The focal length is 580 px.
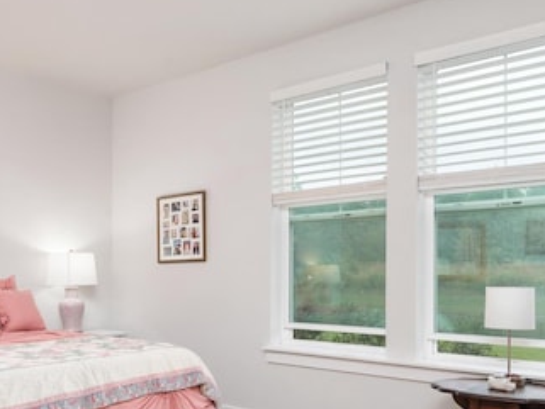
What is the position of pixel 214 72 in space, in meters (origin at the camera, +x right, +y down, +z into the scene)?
(-0.47, -1.04, 4.84)

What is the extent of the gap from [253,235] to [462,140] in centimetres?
166

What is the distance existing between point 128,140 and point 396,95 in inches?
107

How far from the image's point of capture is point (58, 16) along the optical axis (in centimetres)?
390

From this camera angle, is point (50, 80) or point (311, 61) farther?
point (50, 80)

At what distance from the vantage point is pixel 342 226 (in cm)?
410

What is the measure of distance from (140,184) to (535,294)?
3482 millimetres

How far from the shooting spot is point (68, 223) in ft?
17.1

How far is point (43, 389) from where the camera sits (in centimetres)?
259

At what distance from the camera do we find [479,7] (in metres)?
3.53

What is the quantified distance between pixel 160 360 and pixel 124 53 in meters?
2.49

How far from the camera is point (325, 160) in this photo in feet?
13.6

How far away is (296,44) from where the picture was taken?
4.35m

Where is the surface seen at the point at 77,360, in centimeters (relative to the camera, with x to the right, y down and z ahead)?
(-99, 79, 286)

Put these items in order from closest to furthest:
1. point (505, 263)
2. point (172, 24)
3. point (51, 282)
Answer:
1. point (505, 263)
2. point (172, 24)
3. point (51, 282)

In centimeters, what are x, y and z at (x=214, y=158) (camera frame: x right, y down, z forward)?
(-47, -35, 475)

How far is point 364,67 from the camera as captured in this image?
12.9 ft

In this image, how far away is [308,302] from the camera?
4242mm

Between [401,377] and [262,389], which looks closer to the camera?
[401,377]

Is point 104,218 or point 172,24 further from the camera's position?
point 104,218

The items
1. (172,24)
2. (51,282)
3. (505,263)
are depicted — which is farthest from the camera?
(51,282)

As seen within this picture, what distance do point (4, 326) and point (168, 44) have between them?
2343 millimetres

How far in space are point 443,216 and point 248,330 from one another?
1.69 m
